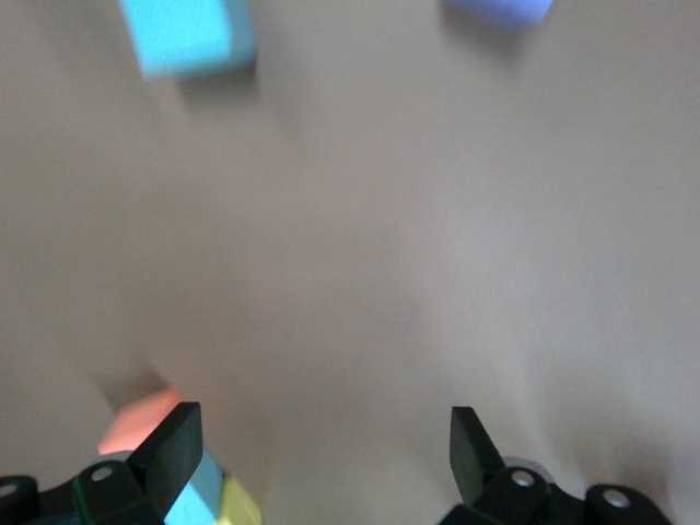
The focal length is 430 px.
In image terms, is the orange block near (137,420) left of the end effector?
Yes
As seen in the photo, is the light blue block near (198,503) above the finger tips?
No
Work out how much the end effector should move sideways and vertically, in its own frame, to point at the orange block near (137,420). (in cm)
Left by 20.2 cm, down by 10.9 cm
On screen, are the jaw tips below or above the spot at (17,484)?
Above
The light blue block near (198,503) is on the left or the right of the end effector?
Left
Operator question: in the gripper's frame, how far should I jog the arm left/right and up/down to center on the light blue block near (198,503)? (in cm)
Left by 14.1 cm, down by 18.8 cm
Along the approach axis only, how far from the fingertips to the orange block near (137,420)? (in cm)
23.8 cm
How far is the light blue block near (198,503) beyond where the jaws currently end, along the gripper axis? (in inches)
9.0 in
